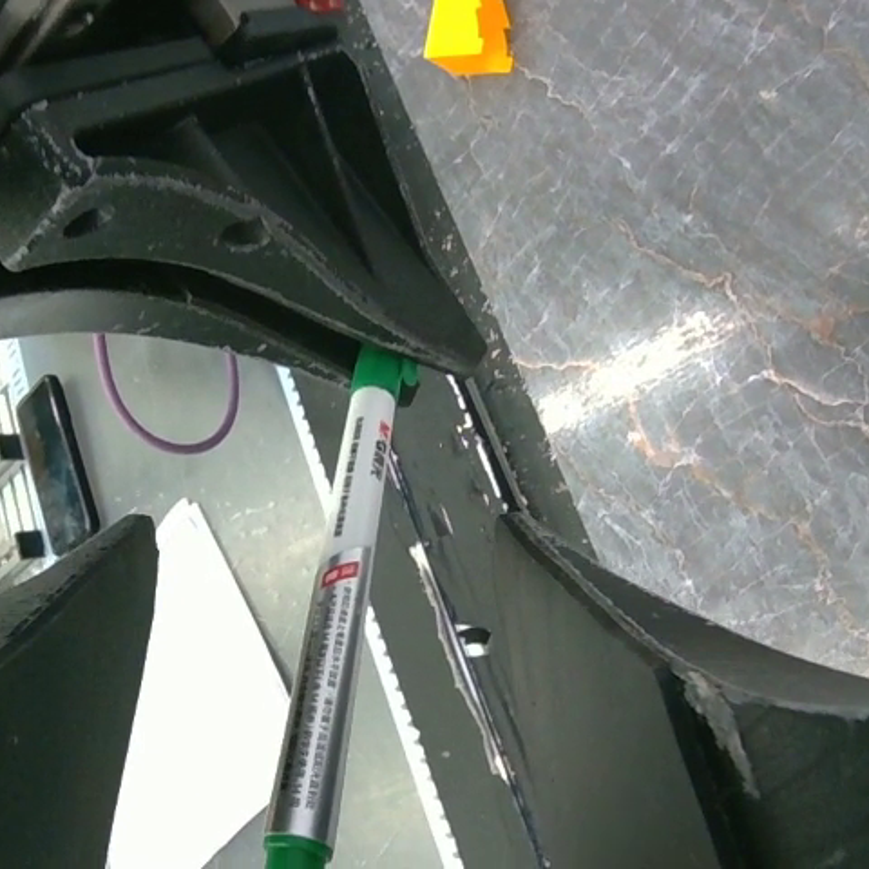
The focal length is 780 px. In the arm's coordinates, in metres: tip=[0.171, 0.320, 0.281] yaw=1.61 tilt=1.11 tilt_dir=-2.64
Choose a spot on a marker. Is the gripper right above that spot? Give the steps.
Marker: at (306, 792)
Where the gripper would land: (329, 526)
Gap right in the image: about 0.020 m (measured in the arm's xy plane; from this camera angle, the point appears left of the landing spot)
Gap up in the image: about -0.037 m
Image right, in the arm's axes = (cos(yaw), sin(yaw)) = (cos(1.61), sin(1.61)) = (-0.039, 0.999)
Image up, in the arm's axes = (-sin(yaw), cos(yaw)) = (-0.999, -0.039)
Move = gap right * image right + gap up * image up = 0.020 * (-0.039, 0.999) + (-0.037) * (-0.999, -0.039) = (0.036, 0.021) m
Goal = tip + move = (0.171, 0.320) + (0.036, 0.021) = (0.207, 0.341) m
Length of the move = sqrt(0.036^2 + 0.021^2) = 0.042 m
Lined up (within 0.02 m)? 0.042 >= 0.02, so no
